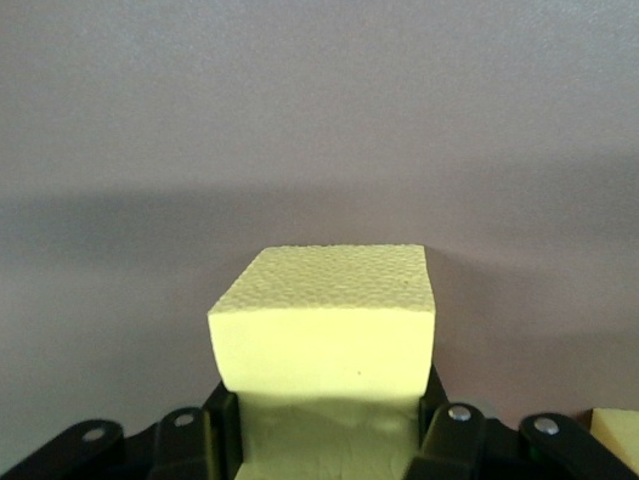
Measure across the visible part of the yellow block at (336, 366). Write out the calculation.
Physical size ≈ 5.5 cm
Endpoints: (219, 366), (429, 366)
Size in the image = 429 - 219 = 210 px
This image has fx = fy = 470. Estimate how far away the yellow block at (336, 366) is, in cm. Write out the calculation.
Distance from the camera = focal length × physical size / size in the image = 470 × 5.5 / 210 = 12.3 cm
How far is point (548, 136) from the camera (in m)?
0.16
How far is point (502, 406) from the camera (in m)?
0.19
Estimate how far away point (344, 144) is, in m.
0.17
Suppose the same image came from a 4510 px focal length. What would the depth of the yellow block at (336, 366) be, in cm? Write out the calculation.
Distance from the camera = focal length × physical size / size in the image = 4510 × 5.5 / 210 = 118.1 cm
